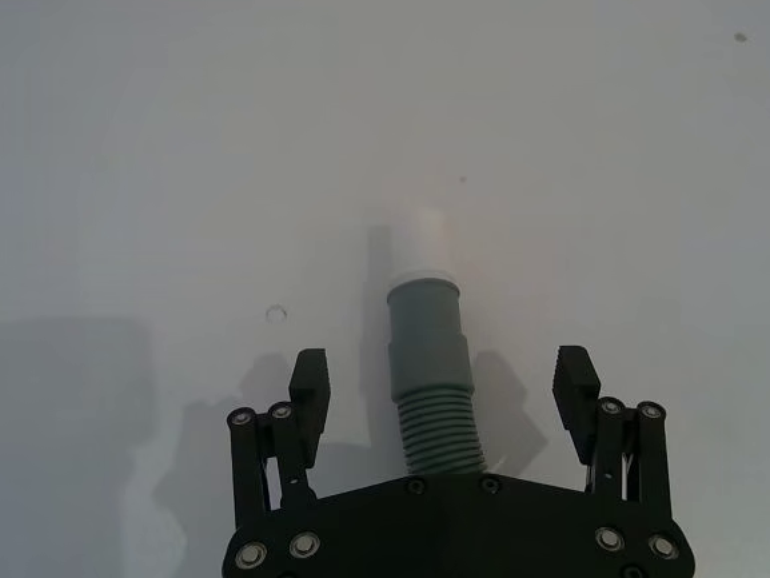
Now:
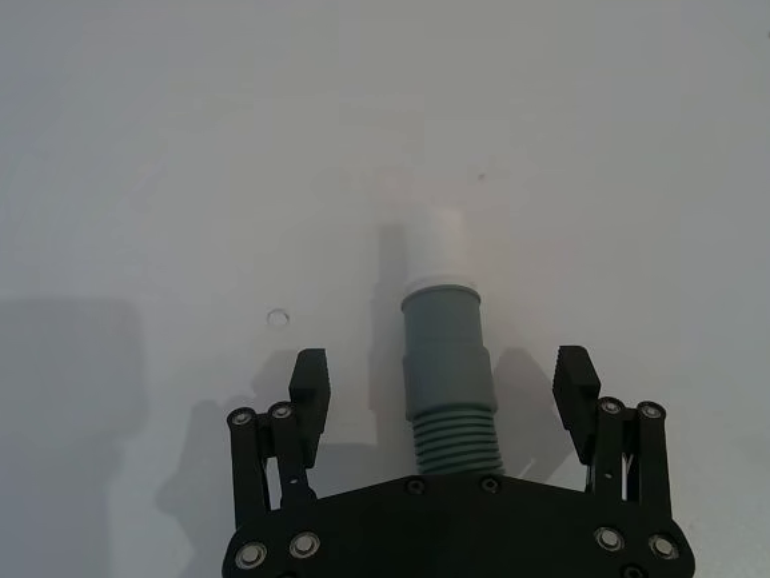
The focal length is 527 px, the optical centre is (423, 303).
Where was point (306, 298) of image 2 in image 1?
[296, 298]
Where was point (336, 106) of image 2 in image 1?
[324, 113]
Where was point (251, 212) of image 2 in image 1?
[242, 217]
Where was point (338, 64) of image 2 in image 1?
[325, 73]
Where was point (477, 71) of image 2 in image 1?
[459, 75]
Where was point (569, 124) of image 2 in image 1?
[549, 124]
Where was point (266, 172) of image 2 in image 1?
[256, 178]
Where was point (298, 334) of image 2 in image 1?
[288, 332]
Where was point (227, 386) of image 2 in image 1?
[221, 384]
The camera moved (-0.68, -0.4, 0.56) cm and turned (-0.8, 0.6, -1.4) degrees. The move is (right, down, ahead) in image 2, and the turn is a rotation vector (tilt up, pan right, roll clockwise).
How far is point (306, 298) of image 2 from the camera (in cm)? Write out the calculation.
In image 1: (296, 298)
Lens distortion: small
With the camera's turn undone = (296, 298) rotated by (0.8, -0.6, 1.4) degrees = (290, 287)
Disparity in x = 290 - 306 = -16 px
Pixels from centre = 290 - 423 = -133 px
Depth = (focal length * move right - pixels from centre * move ahead) / disparity = (527 * (-0.68) - (-133) * 0.56) / (-16) = (-358.36 - (-74.48)) / (-16) = -283.88 / (-16) = 17.7 cm
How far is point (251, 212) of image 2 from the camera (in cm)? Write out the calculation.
In image 1: (242, 217)
Lens distortion: small
With the camera's turn undone = (242, 217) rotated by (0.8, -0.6, 1.4) degrees = (238, 205)
Disparity in x = 238 - 251 = -13 px
Pixels from centre = 238 - 423 = -185 px
Depth = (focal length * move right - pixels from centre * move ahead) / disparity = (527 * (-0.68) - (-185) * 0.56) / (-13) = (-358.36 - (-103.6)) / (-13) = -254.76 / (-13) = 19.6 cm
